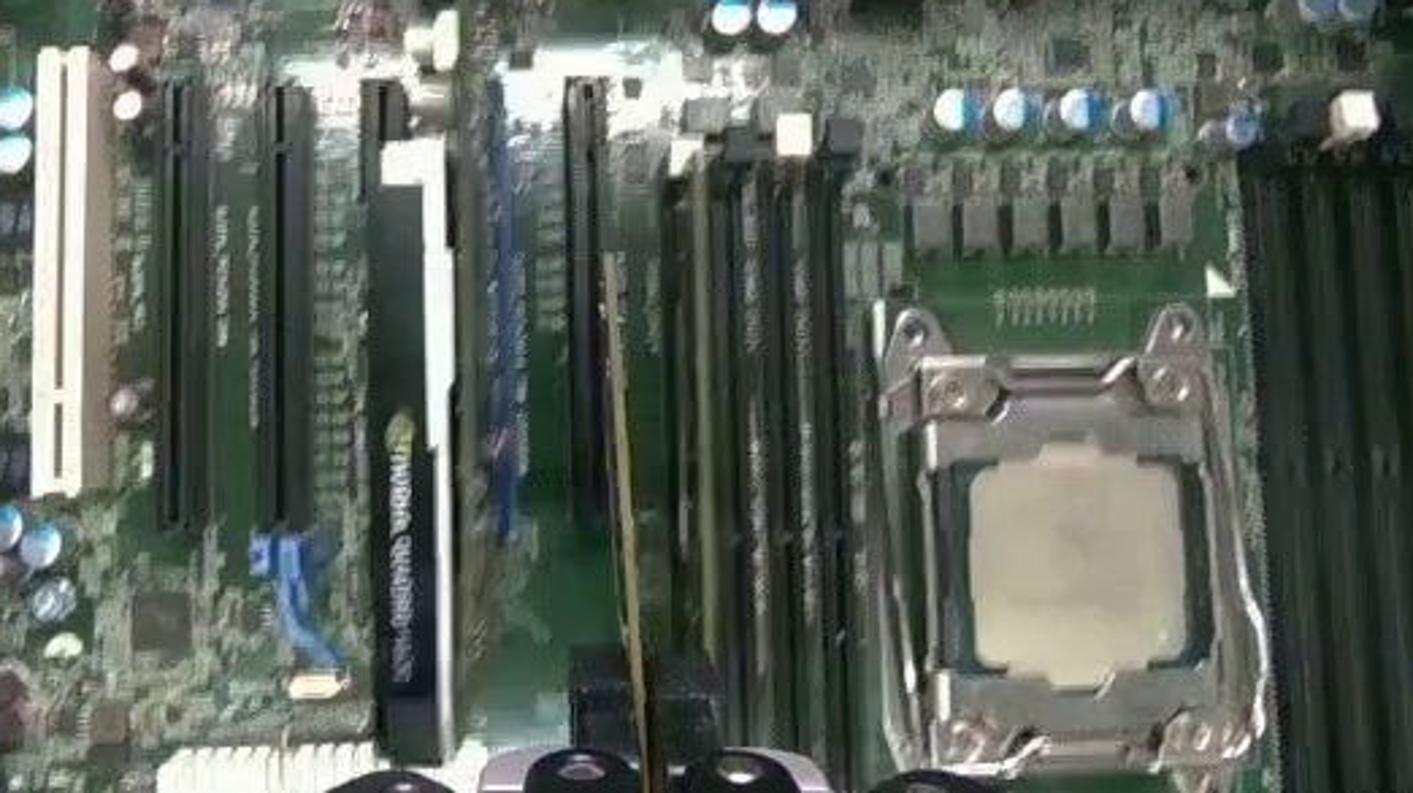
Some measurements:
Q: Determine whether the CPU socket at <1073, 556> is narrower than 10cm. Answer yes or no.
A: yes
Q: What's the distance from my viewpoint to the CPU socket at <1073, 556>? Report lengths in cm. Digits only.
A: 21.2
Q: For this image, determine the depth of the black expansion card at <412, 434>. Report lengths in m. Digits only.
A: 0.149
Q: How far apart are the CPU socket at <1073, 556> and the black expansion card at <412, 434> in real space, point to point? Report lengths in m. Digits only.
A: 0.142
